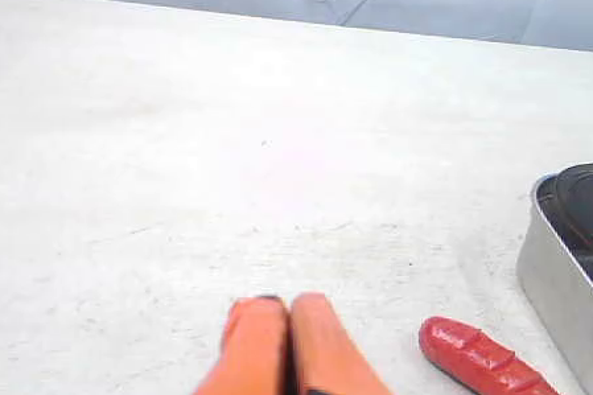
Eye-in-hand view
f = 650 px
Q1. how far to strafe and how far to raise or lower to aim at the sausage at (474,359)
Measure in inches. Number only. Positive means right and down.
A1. (+3.7, +5.1)

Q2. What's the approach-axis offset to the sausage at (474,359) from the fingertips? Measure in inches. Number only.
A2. 6.8

